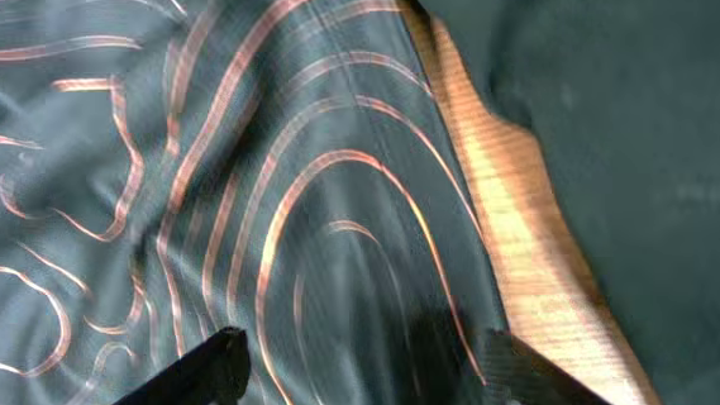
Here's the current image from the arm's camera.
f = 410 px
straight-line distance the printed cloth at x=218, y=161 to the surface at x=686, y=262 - 0.124 metres
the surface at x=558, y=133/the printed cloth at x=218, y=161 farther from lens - The printed cloth at x=218, y=161
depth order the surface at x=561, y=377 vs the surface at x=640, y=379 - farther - The surface at x=640, y=379
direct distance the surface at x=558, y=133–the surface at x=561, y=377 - 0.051 metres
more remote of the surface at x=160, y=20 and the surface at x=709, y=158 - The surface at x=160, y=20
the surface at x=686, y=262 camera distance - 0.090 metres
